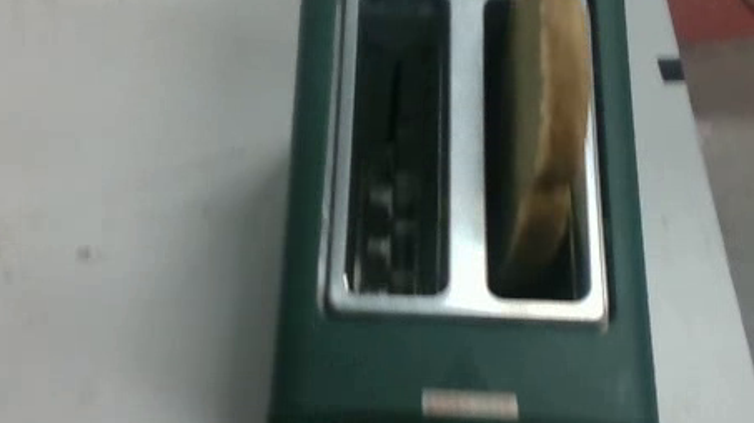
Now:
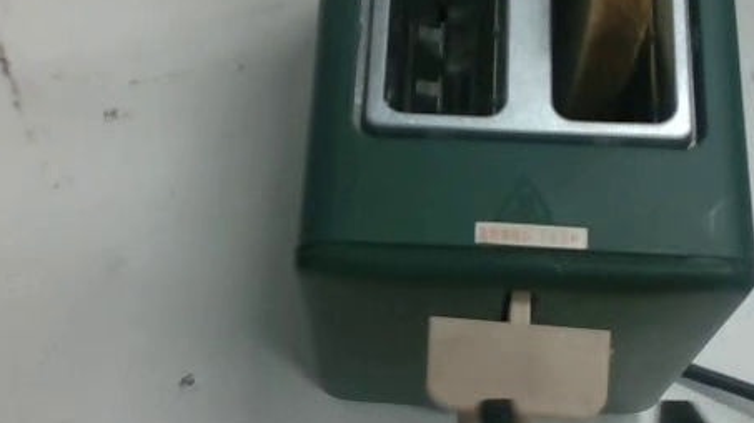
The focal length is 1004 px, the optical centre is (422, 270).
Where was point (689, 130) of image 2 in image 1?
[602, 313]
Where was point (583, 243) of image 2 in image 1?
[514, 409]
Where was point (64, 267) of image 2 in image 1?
[40, 399]
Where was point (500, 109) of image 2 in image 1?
[443, 288]
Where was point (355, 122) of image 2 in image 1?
[319, 304]
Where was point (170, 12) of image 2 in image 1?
[140, 158]
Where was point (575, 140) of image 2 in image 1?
[507, 322]
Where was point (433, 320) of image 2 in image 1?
out of view
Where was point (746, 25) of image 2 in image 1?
[656, 173]
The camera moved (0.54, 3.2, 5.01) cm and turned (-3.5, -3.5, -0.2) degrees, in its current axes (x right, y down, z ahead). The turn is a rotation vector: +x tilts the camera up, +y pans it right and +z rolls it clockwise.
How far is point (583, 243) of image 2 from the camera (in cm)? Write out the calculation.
Same point in image 1: (514, 409)
Lens distortion: small
Corrected for the turn = (514, 409) rotated by (3.5, 3.5, 0.2) degrees = (575, 348)
Shift in y = 348 − 243 = 105 px
Pixels from centre = 348 − 270 = 78 px
Depth = (focal length × move down − pixels from centre × move ahead) ÷ shift = (1004 × 3.2 − 78 × 5.01) ÷ 105 = (3212.8 − 390.78) ÷ 105 = 2822.02 ÷ 105 = 26.9 cm
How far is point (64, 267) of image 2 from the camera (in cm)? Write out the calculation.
Same point in image 1: (40, 399)
Lens distortion: small
Corrected for the turn = (40, 399) rotated by (3.5, 3.5, 0.2) degrees = (110, 334)
Shift in y = 334 − 267 = 67 px
Pixels from centre = 334 − 270 = 64 px
Depth = (focal length × move down − pixels from centre × move ahead) ÷ shift = (1004 × 3.2 − 64 × 5.01) ÷ 67 = (3212.8 − 320.64) ÷ 67 = 2892.16 ÷ 67 = 43.2 cm
